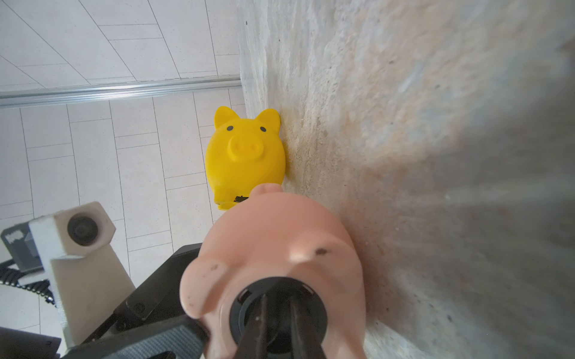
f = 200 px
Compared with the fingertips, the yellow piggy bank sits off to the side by 3.9 centimetres to the left.
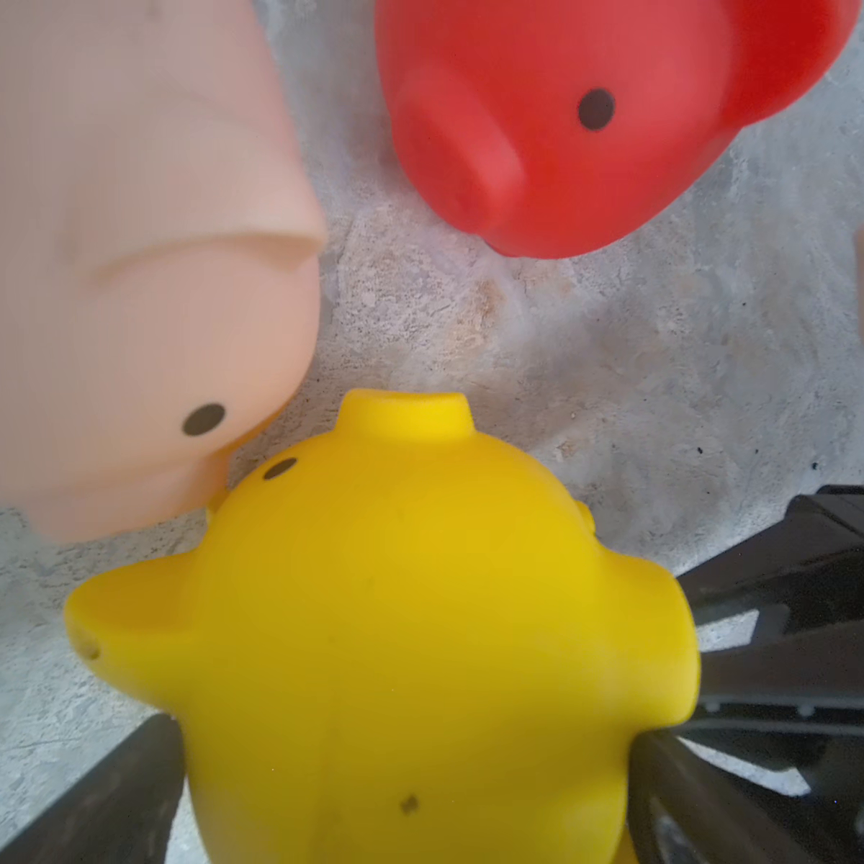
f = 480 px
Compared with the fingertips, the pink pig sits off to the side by 4.8 centimetres to the left.
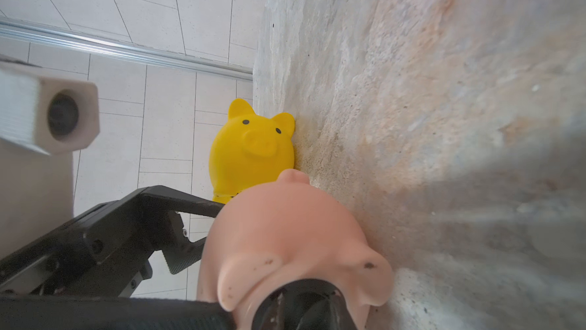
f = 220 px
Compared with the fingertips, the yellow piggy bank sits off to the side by 6.1 centimetres to the left.
